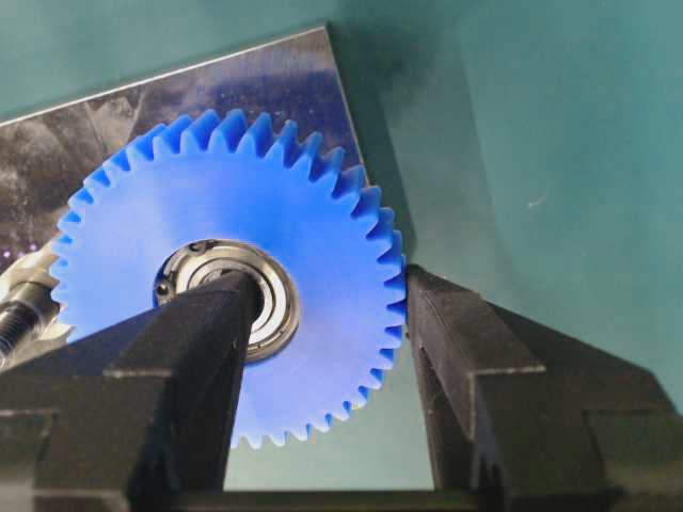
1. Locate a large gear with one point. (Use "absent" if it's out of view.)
(326,251)
